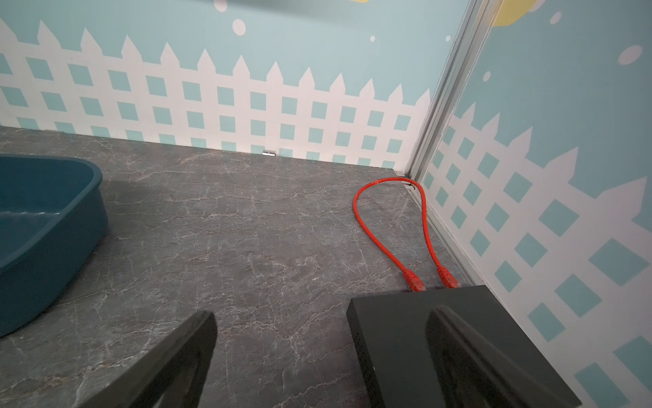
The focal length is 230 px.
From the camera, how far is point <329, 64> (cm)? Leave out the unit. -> 42.8
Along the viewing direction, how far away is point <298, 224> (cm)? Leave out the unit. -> 32.5
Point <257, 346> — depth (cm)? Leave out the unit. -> 19.5
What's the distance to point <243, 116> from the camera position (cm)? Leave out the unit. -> 46.3
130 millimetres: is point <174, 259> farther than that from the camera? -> yes
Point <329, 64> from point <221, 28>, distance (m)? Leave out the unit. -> 0.193
